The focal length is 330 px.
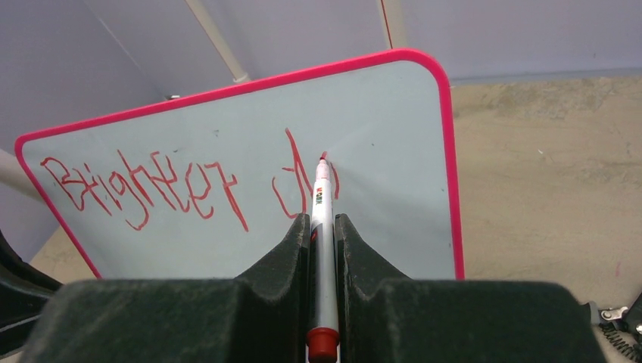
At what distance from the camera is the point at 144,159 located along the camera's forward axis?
24.4cm

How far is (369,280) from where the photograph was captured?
8.3 centimetres

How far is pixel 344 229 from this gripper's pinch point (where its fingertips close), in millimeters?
19

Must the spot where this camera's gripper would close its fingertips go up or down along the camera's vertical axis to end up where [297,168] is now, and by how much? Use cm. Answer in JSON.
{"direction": "up", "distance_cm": 3.8}

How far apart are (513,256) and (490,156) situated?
0.144 m

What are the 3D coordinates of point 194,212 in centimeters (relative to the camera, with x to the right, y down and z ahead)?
(-10.5, 2.0, 25.7)

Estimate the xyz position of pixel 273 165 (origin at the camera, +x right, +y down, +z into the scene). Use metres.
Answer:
(-0.036, -0.013, 0.219)

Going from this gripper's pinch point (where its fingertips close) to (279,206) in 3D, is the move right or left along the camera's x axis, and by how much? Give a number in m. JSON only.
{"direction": "left", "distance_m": 0.032}

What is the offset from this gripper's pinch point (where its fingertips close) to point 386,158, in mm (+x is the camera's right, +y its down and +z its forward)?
(37, -43, 48)

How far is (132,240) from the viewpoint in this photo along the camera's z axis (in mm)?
292

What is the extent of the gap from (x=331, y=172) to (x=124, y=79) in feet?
2.579

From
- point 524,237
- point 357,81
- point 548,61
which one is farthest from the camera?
point 548,61

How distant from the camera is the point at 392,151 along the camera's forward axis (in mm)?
193

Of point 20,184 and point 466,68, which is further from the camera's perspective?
point 466,68

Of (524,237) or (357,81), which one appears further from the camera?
(524,237)

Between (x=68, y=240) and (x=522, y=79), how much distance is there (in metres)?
0.842

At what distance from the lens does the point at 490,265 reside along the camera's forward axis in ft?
1.149

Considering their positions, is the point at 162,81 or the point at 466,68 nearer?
the point at 466,68

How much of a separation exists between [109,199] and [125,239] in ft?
0.137

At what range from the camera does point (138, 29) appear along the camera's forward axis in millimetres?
717

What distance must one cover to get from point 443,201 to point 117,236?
0.280 metres

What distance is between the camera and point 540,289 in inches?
1.32

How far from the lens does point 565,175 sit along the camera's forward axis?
0.386 m

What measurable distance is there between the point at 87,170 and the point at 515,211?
43.1 centimetres

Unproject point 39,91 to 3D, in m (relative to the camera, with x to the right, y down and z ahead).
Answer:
(-0.554, -0.181, 0.625)

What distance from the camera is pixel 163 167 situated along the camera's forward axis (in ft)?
0.800

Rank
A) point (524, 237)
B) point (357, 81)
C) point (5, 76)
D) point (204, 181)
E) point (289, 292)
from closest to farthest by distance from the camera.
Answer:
point (289, 292), point (357, 81), point (204, 181), point (524, 237), point (5, 76)
